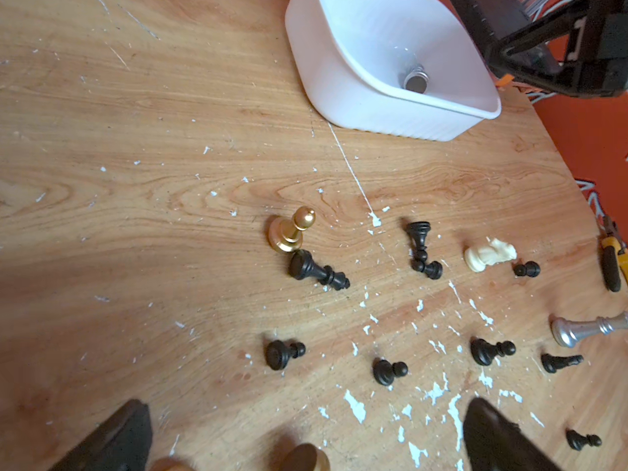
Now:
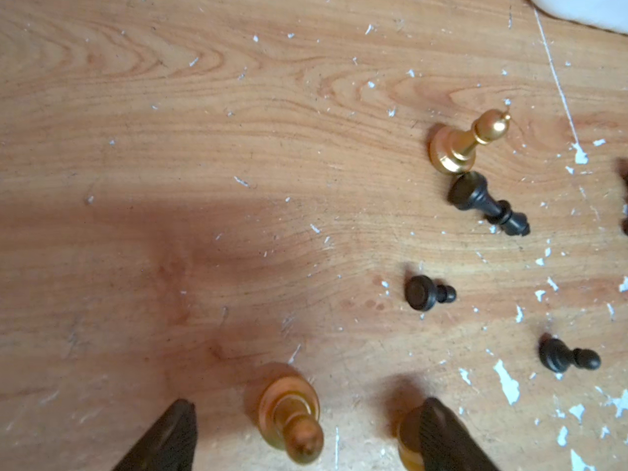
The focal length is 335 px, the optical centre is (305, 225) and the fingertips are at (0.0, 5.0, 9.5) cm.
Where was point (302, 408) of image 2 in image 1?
out of view
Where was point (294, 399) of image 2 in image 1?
out of view
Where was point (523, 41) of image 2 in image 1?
[324, 145]
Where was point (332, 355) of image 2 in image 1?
[210, 434]
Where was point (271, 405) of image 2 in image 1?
out of view
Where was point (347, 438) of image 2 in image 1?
out of view
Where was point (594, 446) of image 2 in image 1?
[423, 433]
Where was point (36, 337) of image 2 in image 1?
out of view
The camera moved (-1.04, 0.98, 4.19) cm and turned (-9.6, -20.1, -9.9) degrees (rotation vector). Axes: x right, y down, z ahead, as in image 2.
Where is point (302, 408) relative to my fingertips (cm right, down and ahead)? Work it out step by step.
Same point in image 1: out of view, so can't triangulate
Estimated depth ≈ 12.5 cm
Right of the camera ≈ -0.1 cm
Down from the camera ≈ 6.4 cm
From the fingertips = (right, down, depth) − fingertips = (-0.1, 6.4, 12.5) − (0.0, 5.0, 9.5) = (-0.1, 1.4, 3.0) cm
Between the fingers? no
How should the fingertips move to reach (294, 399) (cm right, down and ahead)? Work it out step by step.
Same point in image 1: out of view, so can't triangulate
Estimated depth ≈ 12.8 cm
Right of the camera ≈ -0.4 cm
Down from the camera ≈ 6.2 cm
From the fingertips = (right, down, depth) − fingertips = (-0.4, 6.2, 12.8) − (0.0, 5.0, 9.5) = (-0.4, 1.2, 3.3) cm
Between the fingers? no
